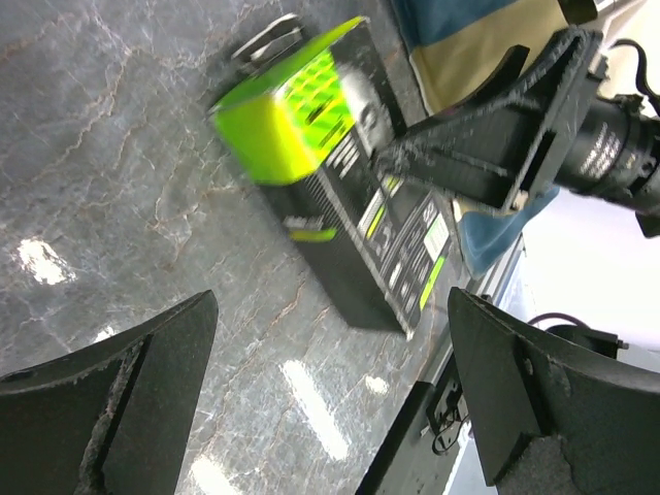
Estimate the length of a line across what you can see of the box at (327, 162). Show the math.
True size ≈ 20.8 cm
Opposite edges: (272, 24), (393, 329)
Size in pixels = √((393 - 272)² + (329 - 24)²) = 328 px
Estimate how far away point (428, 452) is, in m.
0.402
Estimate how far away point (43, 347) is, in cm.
15.5
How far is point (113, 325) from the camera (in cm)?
17.6
